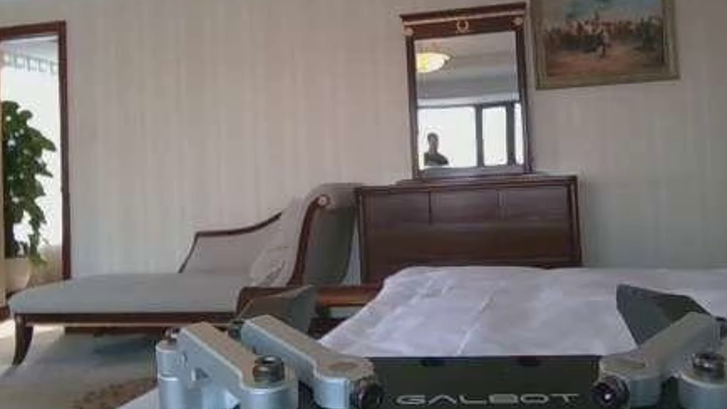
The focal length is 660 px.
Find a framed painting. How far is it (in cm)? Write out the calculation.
Position in the image: (602, 31)
Endpoints: (533, 37), (674, 26)
Size in the image = sqrt((674 - 533)**2 + (37 - 26)**2) = 141 px
Physical size ~ 78.1 cm
Depth = focal length * physical size / size in the image = 660 * 78.1 / 141 = 365.6 cm
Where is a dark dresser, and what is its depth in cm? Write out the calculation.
Position in the image: (493, 218)
Endpoints: (358, 234), (579, 216)
Size in the image = sqrt((579 - 358)**2 + (234 - 216)**2) = 222 px
Physical size ~ 112.4 cm
Depth = focal length * physical size / size in the image = 660 * 112.4 / 222 = 334.2 cm
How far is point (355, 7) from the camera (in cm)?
397.3
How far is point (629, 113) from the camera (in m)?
3.675
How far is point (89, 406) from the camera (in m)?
2.722
